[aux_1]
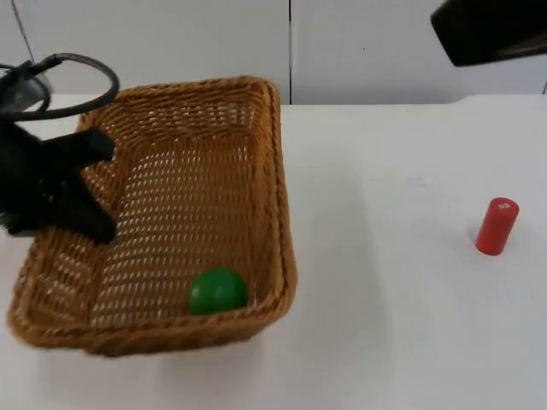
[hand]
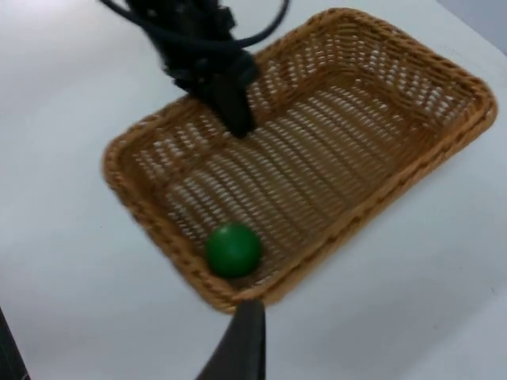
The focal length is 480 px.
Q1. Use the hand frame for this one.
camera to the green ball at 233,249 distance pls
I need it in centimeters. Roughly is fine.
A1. 45cm

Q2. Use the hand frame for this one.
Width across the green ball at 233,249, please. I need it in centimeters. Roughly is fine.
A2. 6cm

